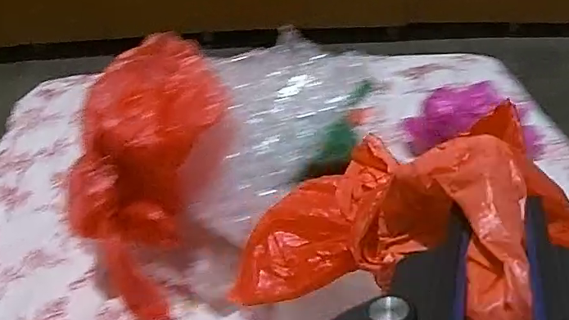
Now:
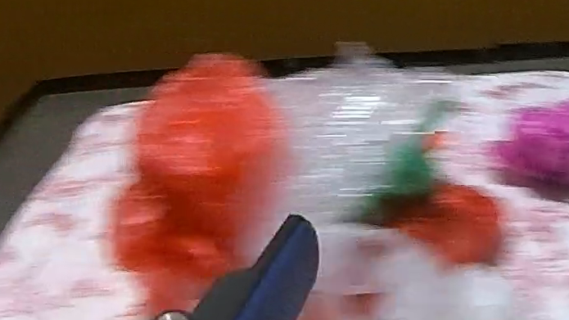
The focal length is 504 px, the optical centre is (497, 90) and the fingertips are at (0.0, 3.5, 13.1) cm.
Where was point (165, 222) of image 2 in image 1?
[114, 191]
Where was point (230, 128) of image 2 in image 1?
[180, 104]
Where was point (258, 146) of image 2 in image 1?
[206, 120]
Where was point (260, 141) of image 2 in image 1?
[208, 116]
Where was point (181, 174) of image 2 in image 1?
[137, 147]
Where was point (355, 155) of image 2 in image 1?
[290, 128]
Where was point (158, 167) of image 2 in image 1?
[113, 141]
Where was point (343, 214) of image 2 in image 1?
[278, 181]
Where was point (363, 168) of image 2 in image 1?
[297, 140]
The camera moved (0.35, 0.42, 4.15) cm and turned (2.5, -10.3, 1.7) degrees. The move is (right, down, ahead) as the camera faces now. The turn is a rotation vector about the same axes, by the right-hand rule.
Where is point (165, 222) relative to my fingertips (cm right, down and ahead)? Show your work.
Match in image 1: (114, 191)
Lens distortion: too large to triangulate
Estimated depth ≈ 21.6 cm
Right of the camera ≈ -17.4 cm
Down from the camera ≈ 6.9 cm
Offset = (right, down, depth) − fingertips = (-17.4, 6.9, 21.6) − (0.0, 3.5, 13.1) = (-17.4, 3.4, 8.5) cm
Is that point where the fingertips would close? no
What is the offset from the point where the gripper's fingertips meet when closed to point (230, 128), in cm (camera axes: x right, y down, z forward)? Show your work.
Match in image 1: (180, 104)
Lens distortion: too large to triangulate
Estimated depth ≈ 23.7 cm
Right of the camera ≈ -14.0 cm
Down from the camera ≈ 1.9 cm
Offset = (right, down, depth) − fingertips = (-14.0, 1.9, 23.7) − (0.0, 3.5, 13.1) = (-14.0, -1.6, 10.6) cm
Is that point where the fingertips would close? no
